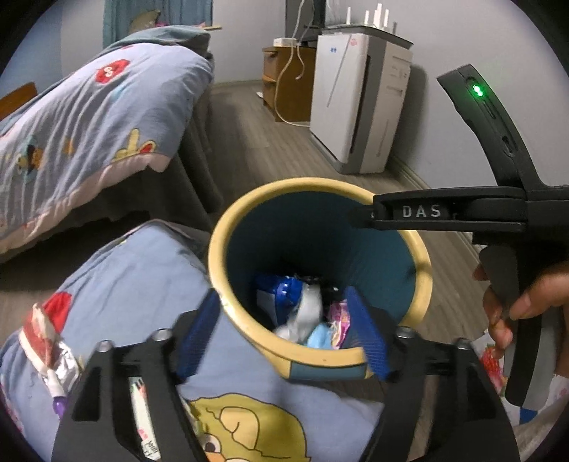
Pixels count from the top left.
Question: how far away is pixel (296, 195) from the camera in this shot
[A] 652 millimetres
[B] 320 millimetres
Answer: B

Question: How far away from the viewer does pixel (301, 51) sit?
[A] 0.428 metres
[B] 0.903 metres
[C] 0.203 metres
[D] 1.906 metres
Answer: B

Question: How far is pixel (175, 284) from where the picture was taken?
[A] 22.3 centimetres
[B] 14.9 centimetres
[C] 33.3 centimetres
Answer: A

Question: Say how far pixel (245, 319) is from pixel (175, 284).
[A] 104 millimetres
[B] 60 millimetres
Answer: A

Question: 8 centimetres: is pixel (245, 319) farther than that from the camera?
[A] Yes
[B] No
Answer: A

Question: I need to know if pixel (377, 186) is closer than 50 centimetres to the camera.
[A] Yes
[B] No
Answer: B

